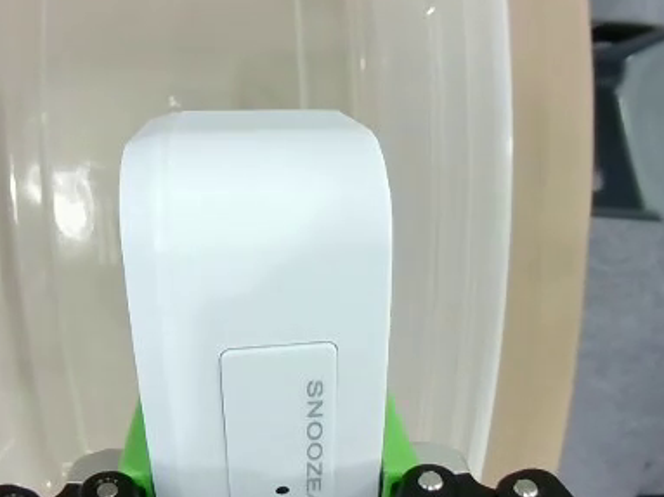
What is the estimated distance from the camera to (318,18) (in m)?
0.269

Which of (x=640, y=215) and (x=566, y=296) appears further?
(x=640, y=215)

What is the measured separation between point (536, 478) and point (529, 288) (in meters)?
0.219

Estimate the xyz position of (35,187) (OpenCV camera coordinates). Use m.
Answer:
(-0.132, -0.027, 0.261)

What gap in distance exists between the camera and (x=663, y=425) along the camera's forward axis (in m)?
1.522

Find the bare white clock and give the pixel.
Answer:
[257,342]

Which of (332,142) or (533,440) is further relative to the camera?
(533,440)

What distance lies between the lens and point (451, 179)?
218 millimetres

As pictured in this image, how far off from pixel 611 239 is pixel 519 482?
4.493 ft

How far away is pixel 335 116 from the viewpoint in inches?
4.67

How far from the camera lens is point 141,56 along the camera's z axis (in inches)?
10.14

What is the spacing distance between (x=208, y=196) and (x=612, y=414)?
5.274ft

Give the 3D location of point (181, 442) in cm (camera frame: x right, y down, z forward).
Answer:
(-2.8, 3.7, 11.3)

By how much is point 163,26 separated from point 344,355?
0.198m

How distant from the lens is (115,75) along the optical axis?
257 millimetres

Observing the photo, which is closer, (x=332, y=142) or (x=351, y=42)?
(x=332, y=142)

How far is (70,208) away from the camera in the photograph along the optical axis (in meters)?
0.266

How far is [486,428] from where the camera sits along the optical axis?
216 millimetres
